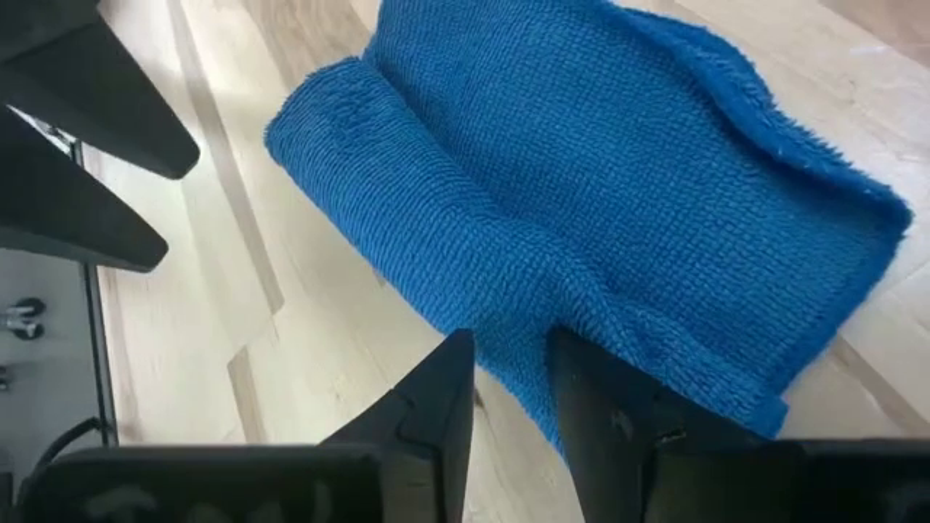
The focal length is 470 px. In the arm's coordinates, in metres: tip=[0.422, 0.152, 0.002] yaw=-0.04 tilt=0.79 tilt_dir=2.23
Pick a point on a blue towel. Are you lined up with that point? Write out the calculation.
Blue towel: pixel (550, 157)
Going straight down, the gripper lands at: (511, 343)
Gap right in the image ≈ 0.008 m
Gap up in the image ≈ 0.047 m
Image right, in the arm's axes = (cos(yaw), sin(yaw)) = (cos(-0.04), sin(-0.04)) = (0.999, -0.040)
Image up, in the arm's axes = (-sin(yaw), cos(yaw)) = (0.040, 0.999)
Move = gap right × image right + gap up × image up = 0.008 × (0.999, -0.040) + 0.047 × (0.040, 0.999) = (0.010, 0.047) m
Target = tip + move = (0.422, 0.152) + (0.010, 0.047) = (0.432, 0.199) m
Length of the move = √(0.010² + 0.047²) = 0.048 m
Lined up (within 0.02 m)? 0.048 ≥ 0.02, so no
